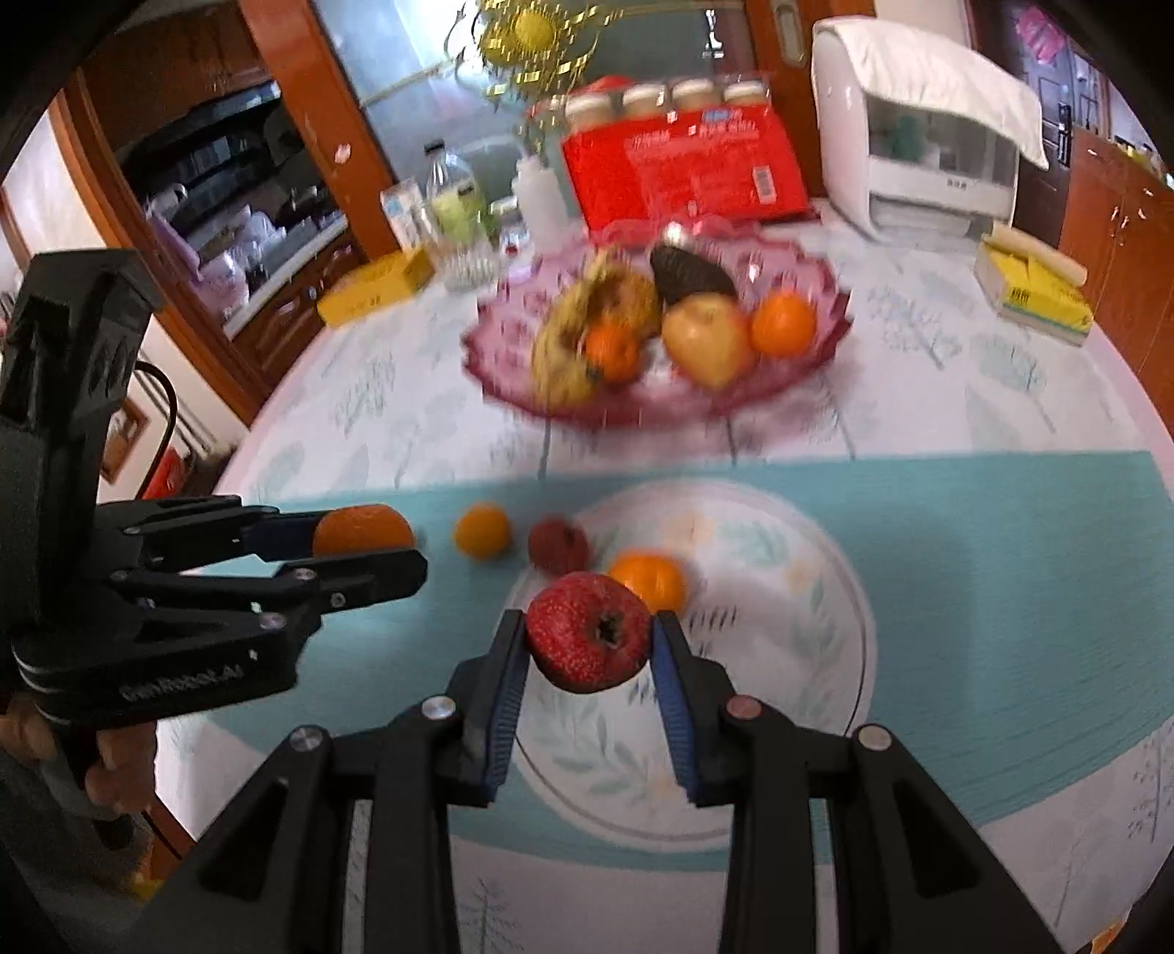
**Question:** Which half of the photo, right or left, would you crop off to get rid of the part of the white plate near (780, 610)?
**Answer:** right

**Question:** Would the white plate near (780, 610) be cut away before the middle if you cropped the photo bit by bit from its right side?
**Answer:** yes

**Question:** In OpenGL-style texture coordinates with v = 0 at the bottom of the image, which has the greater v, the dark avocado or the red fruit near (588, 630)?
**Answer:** the dark avocado

